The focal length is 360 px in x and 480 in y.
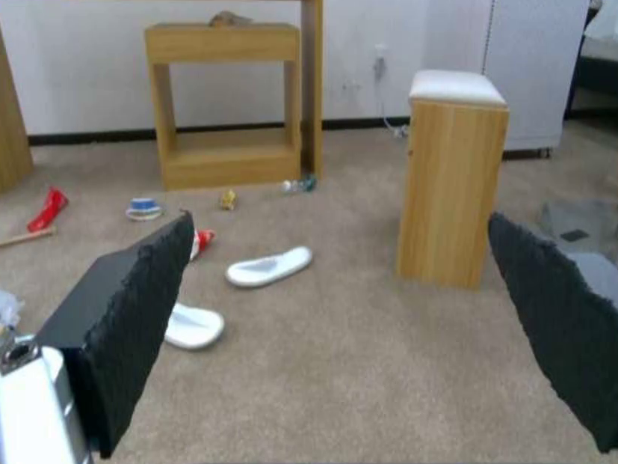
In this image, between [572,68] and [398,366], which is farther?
[572,68]

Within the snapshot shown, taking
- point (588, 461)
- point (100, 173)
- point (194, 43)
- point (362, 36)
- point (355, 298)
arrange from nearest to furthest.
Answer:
point (588, 461) < point (355, 298) < point (194, 43) < point (100, 173) < point (362, 36)

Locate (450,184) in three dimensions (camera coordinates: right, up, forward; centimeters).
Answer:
(37.2, 9.4, 93.3)

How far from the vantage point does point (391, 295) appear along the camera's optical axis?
992 mm

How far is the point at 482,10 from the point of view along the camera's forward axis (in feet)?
5.16

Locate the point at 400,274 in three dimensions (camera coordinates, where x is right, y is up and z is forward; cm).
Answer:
(27.0, -9.4, 106.2)

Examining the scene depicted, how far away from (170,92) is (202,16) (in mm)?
443

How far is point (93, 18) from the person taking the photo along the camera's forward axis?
1.81 metres

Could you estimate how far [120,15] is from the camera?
1.83 meters

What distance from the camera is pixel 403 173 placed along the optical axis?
1.68m

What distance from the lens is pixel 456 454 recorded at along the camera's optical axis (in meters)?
0.66

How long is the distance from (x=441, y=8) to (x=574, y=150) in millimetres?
967

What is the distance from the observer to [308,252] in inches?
43.70

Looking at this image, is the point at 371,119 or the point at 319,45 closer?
the point at 319,45

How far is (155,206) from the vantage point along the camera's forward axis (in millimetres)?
1358

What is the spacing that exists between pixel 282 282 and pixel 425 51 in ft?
5.44

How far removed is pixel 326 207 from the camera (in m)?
1.40

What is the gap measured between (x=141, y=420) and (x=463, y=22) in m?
1.80

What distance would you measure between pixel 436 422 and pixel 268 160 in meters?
1.07

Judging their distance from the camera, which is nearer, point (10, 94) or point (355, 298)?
point (355, 298)

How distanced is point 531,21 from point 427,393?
1.47 meters

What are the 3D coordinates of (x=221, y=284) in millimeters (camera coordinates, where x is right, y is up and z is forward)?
(-250, -113, 1026)

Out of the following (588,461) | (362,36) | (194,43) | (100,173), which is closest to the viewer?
(588,461)
